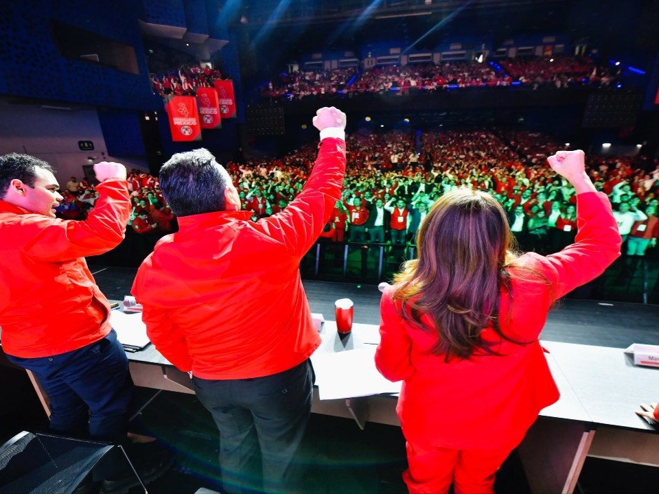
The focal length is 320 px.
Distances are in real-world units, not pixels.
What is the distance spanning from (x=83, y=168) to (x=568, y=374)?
550 inches

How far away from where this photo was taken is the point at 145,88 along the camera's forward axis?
36.3ft

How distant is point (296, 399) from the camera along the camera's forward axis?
56.6 inches

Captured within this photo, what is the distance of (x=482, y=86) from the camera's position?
12938mm

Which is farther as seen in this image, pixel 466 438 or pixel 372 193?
pixel 372 193

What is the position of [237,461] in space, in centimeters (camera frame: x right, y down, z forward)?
(-45, 105, 154)

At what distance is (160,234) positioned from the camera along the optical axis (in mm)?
5624

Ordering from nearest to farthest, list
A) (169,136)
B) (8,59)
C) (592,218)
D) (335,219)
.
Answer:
(592,218), (335,219), (8,59), (169,136)

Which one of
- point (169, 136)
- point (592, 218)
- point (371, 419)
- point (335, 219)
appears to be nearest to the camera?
point (592, 218)

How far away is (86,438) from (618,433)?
2.86 meters

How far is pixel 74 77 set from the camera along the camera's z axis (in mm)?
7932

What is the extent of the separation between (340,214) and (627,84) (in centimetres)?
1562

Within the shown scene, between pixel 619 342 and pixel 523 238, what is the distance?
96.4 inches

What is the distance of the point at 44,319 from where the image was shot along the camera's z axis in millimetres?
1555

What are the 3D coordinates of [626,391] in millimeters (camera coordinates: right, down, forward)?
(1438, 701, 1551)

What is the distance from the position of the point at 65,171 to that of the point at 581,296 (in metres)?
14.3

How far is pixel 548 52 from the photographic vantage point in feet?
54.9

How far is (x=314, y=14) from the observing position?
14098 millimetres

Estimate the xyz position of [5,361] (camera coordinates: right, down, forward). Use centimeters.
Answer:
(-269, 96, 259)

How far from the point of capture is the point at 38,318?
1.55 meters

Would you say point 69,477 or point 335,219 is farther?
point 335,219

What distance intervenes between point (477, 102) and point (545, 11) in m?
5.91

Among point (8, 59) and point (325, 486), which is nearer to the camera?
point (325, 486)
